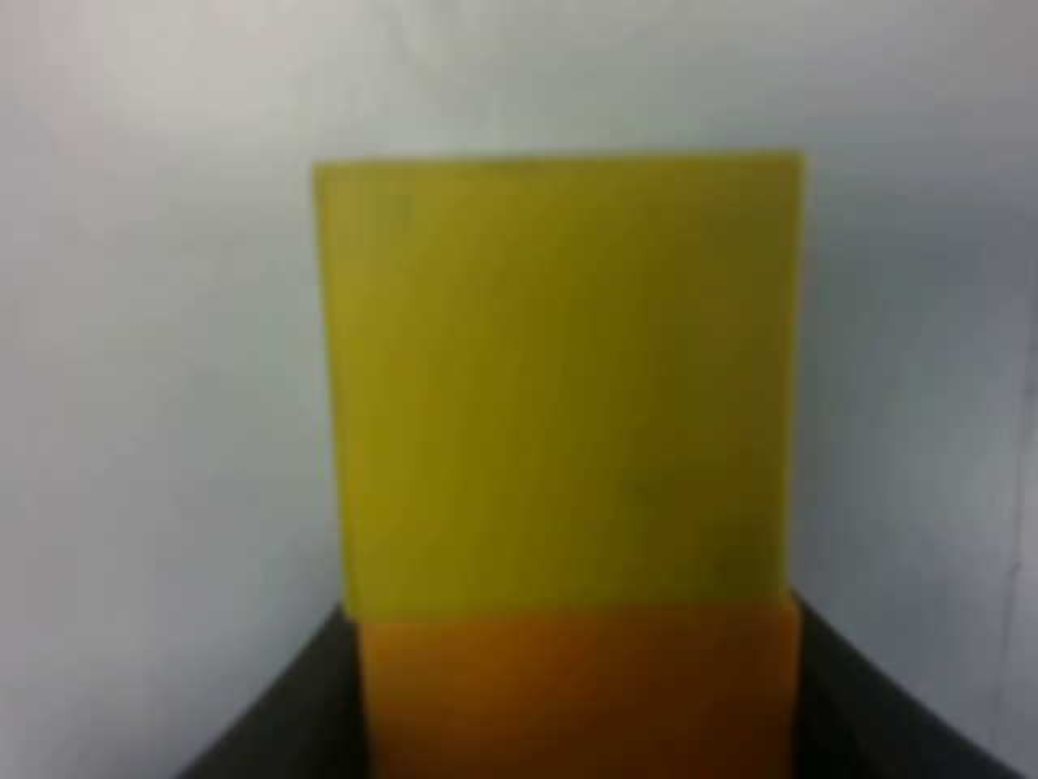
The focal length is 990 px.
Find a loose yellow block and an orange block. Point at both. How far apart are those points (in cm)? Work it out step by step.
Loose yellow block: at (560, 382), depth ≈ 9.0 cm
Orange block: at (576, 690), depth ≈ 9.6 cm
Offset in the image plane ≈ 3.0 cm
Depth offset = 9.6 - 9.0 = 0.6 cm
Straight-line distance = √(offset in the image plane² + depth offset²) = √(3.0² + 0.6²) = 3.1 cm
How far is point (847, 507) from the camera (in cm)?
13.1
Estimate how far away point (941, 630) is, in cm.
10.1
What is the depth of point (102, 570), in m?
0.124
